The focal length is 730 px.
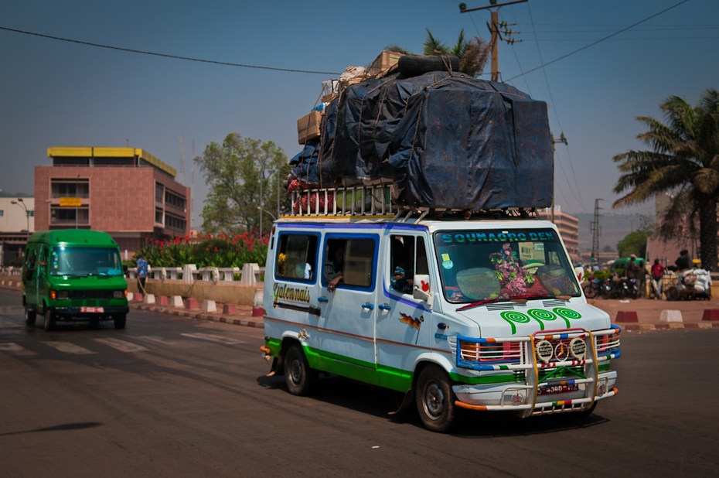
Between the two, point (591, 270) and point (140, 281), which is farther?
point (591, 270)

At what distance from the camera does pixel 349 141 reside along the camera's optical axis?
30.8 ft

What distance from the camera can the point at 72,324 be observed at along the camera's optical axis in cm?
2250

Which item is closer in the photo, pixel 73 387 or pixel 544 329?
pixel 544 329

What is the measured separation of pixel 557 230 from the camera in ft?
27.8

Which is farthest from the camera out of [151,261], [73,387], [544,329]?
[151,261]

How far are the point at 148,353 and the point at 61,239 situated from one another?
673 centimetres

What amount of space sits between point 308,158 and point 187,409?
3.96 m

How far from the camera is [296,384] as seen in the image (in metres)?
10.2

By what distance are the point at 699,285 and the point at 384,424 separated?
78.4 feet

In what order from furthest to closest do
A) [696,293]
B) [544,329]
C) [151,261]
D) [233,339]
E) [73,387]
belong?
1. [151,261]
2. [696,293]
3. [233,339]
4. [73,387]
5. [544,329]

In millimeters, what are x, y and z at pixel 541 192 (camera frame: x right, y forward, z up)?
(2133, 8562, 548)

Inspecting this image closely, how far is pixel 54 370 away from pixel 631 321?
14.8 meters

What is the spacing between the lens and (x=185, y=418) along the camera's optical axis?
8531 mm

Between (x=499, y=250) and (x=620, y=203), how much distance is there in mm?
26594

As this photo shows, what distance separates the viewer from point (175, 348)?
16.1 meters

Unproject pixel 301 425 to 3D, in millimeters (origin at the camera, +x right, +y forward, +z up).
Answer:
(-650, 8141, -2080)

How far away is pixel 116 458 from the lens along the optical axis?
677 centimetres

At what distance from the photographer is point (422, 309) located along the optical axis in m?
7.75

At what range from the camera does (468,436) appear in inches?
292

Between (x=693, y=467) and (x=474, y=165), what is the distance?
12.3ft

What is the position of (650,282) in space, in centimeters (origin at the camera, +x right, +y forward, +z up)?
(1195, 3002, -179)

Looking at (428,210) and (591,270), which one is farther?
(591,270)
